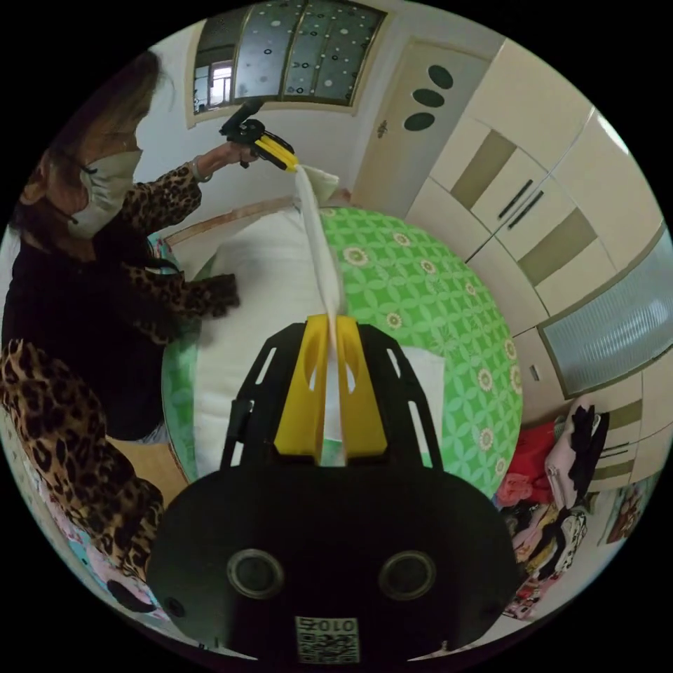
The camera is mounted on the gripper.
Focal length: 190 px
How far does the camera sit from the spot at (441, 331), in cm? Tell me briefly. The camera sees the spot at (441, 331) at a depth of 48.7 centimeters.
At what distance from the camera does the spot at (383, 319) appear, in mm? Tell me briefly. Along the camera's viewing axis, the spot at (383, 319) is 442 millimeters out.
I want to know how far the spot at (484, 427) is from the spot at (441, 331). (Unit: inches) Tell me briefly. The spot at (441, 331) lies at a distance from the spot at (484, 427) of about 11.6 inches.
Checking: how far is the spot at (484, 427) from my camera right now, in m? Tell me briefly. The spot at (484, 427) is at a depth of 0.413 meters.
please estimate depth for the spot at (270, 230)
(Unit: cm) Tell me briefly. The camera sees the spot at (270, 230) at a depth of 42.3 centimeters.
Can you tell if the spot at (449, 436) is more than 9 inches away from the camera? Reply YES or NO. YES
